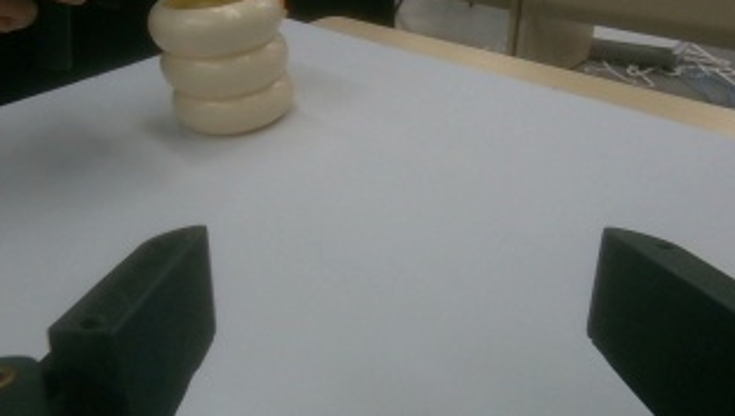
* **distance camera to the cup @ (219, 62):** 0.376 m
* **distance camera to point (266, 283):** 0.277 m
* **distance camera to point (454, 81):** 0.479 m
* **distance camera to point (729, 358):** 0.073 m
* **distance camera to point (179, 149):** 0.400 m
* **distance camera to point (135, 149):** 0.403 m
